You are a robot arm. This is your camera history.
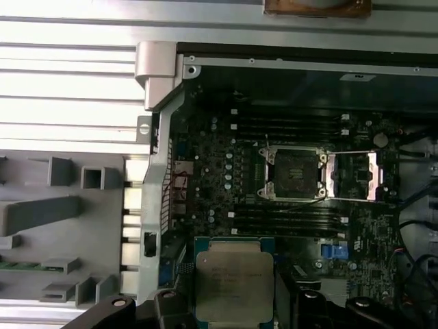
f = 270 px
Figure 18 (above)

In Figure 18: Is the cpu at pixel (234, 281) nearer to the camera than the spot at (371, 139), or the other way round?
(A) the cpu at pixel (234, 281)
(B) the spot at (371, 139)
A
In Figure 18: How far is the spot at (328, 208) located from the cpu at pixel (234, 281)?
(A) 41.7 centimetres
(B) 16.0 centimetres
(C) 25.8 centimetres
C
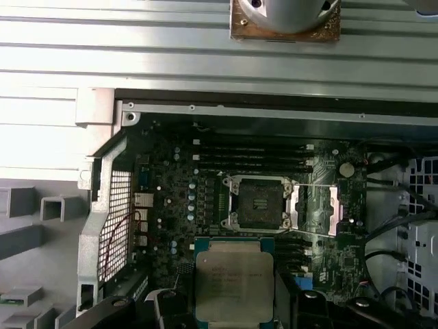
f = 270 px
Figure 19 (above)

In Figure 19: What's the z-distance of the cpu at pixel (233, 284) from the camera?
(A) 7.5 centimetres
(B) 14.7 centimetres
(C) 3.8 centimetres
B
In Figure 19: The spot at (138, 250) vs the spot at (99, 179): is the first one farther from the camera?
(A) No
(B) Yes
B
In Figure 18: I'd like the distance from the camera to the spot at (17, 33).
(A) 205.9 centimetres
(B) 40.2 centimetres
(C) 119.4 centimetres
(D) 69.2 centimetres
B
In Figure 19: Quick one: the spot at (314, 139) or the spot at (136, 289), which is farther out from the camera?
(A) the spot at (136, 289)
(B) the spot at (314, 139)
B
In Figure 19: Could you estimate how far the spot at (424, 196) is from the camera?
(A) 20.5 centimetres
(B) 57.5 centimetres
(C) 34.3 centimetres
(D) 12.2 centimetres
C
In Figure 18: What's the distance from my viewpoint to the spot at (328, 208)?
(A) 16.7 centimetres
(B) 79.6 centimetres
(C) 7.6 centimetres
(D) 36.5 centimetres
D
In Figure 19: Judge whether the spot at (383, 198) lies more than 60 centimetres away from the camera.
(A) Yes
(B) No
B
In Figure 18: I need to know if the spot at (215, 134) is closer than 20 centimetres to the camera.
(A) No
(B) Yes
A
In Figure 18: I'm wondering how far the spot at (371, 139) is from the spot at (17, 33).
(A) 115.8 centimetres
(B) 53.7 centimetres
B
